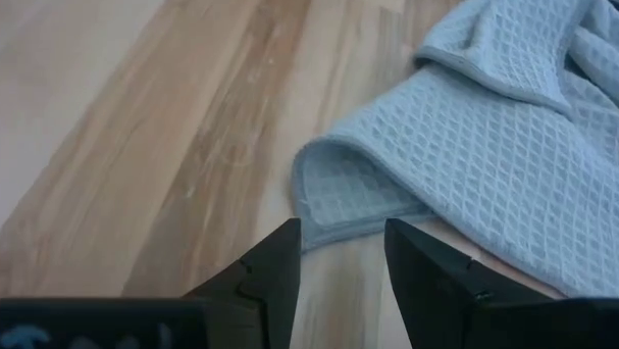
1. Has the surface at <233, 94> got more than 3 inches of space between it and the camera? Yes or no?
yes
2. Which is more close to camera, the surface at <350, 306> or the surface at <584, 182>? Tell me briefly.
It's the surface at <350, 306>.
3. Give me the depth of the surface at <15, 238>. Tell me briefly.
About 4.2 inches.
4. How far is the surface at <538, 13> beyond the surface at <594, 187> as seen from the camera? Tell me briefly.
About 1.1 inches.
5. Where along the depth axis is the surface at <493, 220>, counting from the camera? Tell me briefly.
About 5.7 inches.
